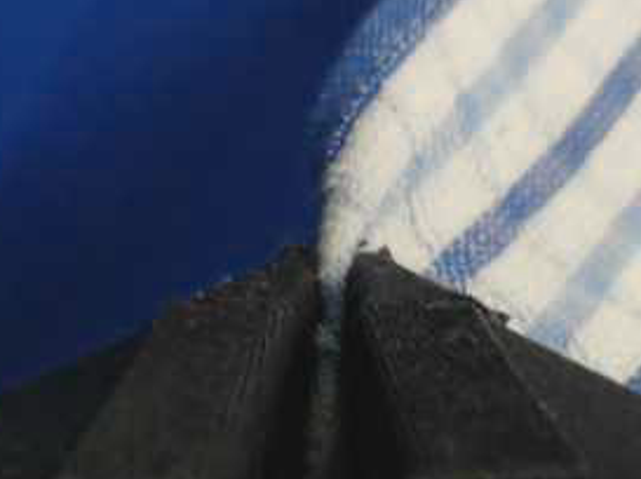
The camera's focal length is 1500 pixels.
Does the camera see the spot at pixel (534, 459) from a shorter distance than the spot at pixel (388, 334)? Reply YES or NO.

YES

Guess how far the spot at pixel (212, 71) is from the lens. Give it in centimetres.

22.3 cm

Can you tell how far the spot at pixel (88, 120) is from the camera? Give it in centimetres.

22.3 cm

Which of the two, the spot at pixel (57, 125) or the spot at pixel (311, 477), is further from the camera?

The spot at pixel (57, 125)

